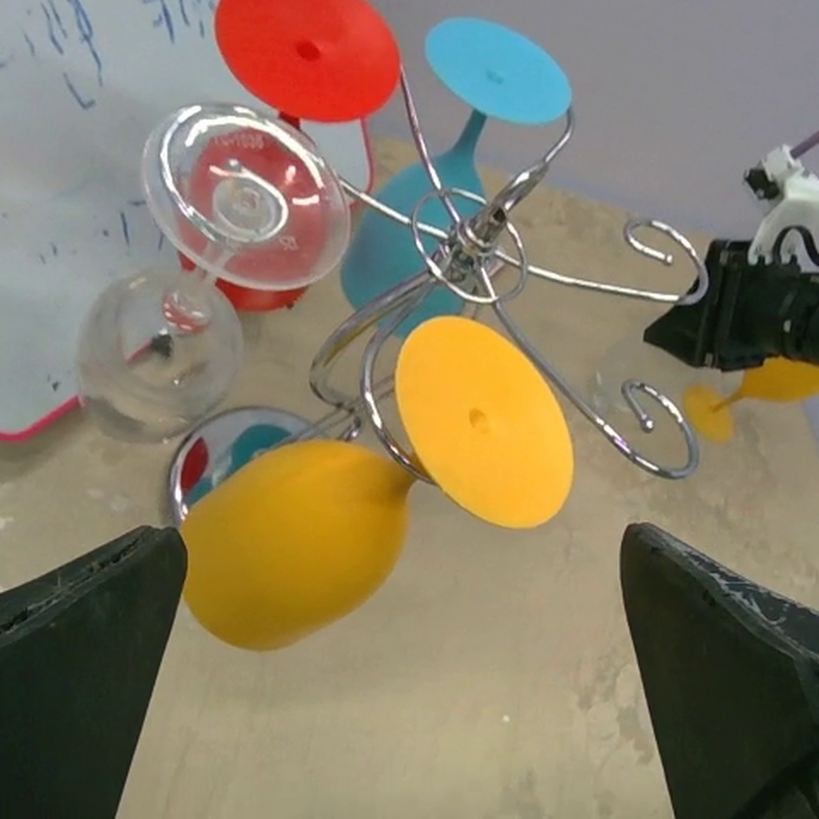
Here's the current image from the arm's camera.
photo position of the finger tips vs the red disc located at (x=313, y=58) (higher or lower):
lower
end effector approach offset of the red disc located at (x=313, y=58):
224 millimetres
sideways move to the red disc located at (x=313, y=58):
left: 42 millimetres
